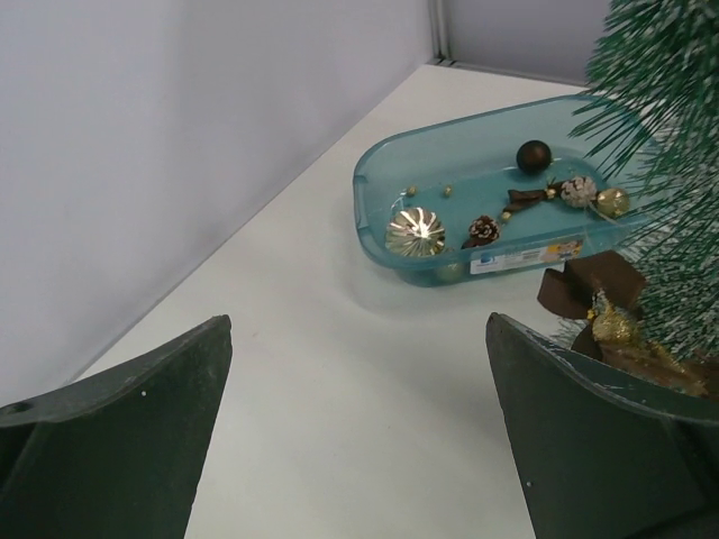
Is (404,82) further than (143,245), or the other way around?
(404,82)

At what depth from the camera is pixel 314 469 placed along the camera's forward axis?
447mm

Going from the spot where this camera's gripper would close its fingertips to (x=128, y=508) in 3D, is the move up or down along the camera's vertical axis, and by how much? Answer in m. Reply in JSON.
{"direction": "down", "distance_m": 0.028}

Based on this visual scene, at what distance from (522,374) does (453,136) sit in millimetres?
565

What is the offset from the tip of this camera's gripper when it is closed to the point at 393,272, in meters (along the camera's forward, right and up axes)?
(0.438, 0.042, 0.018)

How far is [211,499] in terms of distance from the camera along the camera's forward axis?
452mm

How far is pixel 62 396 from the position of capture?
0.270 feet

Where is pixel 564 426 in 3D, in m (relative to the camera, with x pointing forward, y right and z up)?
(0.093, 0.043, -0.033)

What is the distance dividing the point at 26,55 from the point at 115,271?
0.876ft

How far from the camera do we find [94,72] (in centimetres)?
49.3

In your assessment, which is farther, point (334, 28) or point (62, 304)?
point (334, 28)

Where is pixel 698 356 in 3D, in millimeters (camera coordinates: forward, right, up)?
(164, 126, -32)

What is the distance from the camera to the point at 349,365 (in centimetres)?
51.5

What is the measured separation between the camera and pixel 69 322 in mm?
577

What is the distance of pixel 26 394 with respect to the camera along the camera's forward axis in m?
0.573

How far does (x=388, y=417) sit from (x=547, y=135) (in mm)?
454

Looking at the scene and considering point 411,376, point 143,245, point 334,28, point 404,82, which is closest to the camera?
point 411,376

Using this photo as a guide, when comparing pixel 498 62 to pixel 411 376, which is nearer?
pixel 411 376

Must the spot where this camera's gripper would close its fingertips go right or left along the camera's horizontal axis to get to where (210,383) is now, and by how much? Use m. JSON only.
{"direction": "left", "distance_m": 0.043}

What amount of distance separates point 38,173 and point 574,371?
58.7 centimetres

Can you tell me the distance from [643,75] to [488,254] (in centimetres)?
37.3

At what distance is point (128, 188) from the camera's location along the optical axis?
569 mm

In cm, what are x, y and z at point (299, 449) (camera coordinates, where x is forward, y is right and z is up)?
(46.5, -6.8, -18.8)

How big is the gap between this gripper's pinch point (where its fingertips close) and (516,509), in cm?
33.2

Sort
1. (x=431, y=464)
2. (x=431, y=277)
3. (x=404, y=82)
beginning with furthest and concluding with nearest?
(x=404, y=82)
(x=431, y=277)
(x=431, y=464)

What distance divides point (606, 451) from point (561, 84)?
0.872 m

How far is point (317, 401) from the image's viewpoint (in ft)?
1.625
